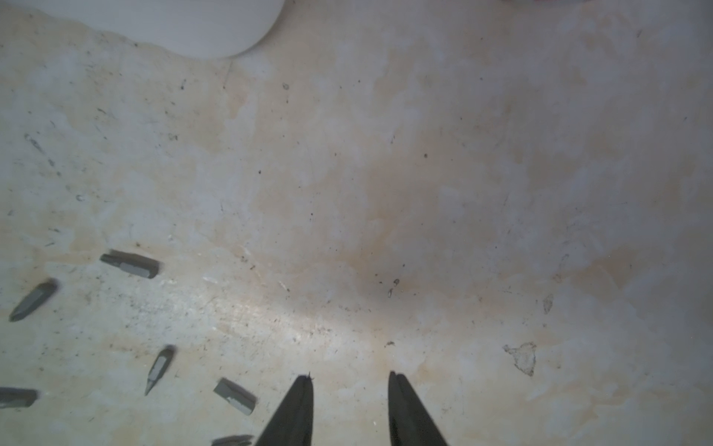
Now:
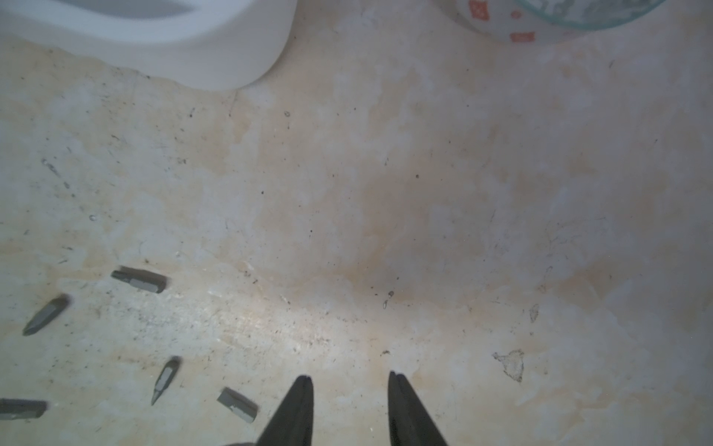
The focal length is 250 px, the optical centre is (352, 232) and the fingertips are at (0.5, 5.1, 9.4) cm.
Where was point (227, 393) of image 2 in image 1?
[224, 384]
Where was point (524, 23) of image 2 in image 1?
out of view
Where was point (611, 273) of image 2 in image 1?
[631, 262]
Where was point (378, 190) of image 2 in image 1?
[383, 171]
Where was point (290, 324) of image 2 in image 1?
[290, 313]
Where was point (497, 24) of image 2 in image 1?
out of view
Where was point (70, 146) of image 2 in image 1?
[54, 121]
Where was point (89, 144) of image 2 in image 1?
[74, 118]
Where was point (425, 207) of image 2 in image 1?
[434, 190]
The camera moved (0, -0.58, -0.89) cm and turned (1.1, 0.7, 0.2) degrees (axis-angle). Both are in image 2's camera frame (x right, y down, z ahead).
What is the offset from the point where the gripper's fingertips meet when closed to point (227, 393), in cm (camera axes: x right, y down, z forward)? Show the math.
In image 1: (224, 384)
Lens distortion: small
Without the rotation = (224, 384) rotated by (-1.1, -0.7, -0.2) degrees = (219, 392)
Parallax in x = 219 - 227 = -8 px, too small to triangulate
Depth ~ 14.9 cm
Right of the camera ~ -7.4 cm
Down from the camera ~ 8.9 cm
Offset = (right, down, depth) - fingertips = (-7.4, 8.9, 14.9) - (0.5, 5.1, 9.4) = (-7.9, 3.8, 5.5) cm
Between the fingers? no
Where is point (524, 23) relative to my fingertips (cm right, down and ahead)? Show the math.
In image 1: out of view, so can't triangulate
Depth ~ 9.8 cm
Right of the camera ~ 6.8 cm
Down from the camera ~ -7.7 cm
Offset = (right, down, depth) - fingertips = (6.8, -7.7, 9.8) - (0.5, 5.1, 9.4) = (6.3, -12.8, 0.4) cm
Between the fingers? no
